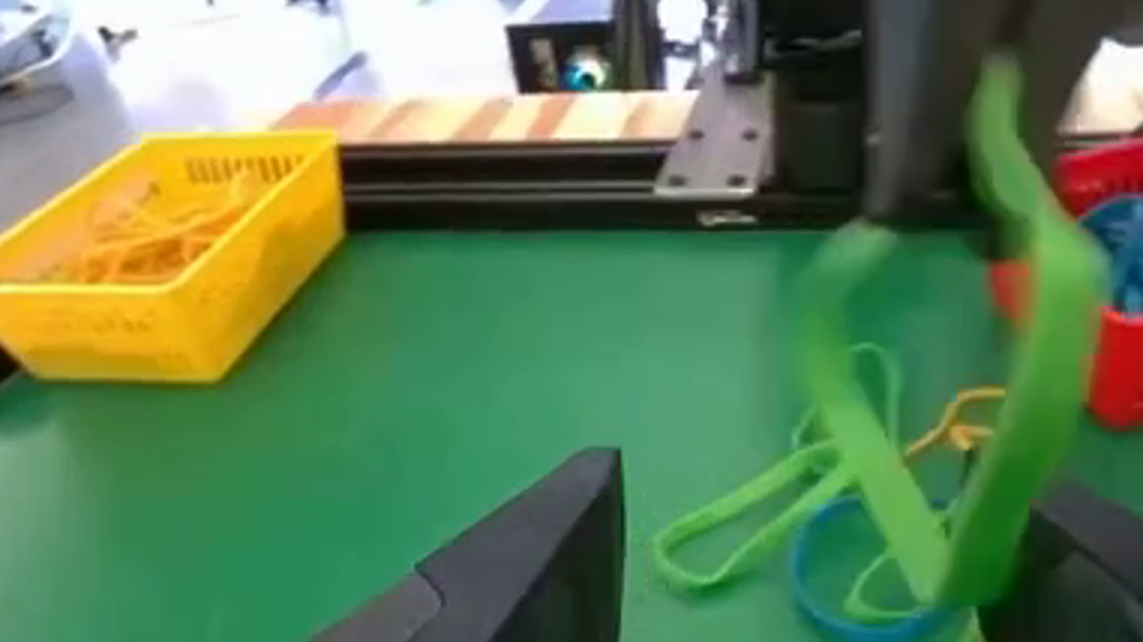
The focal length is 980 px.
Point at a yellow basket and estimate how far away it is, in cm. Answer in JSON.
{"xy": [109, 331], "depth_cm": 39.0}
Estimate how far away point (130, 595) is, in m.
0.319
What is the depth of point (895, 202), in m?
0.102
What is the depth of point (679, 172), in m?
0.499
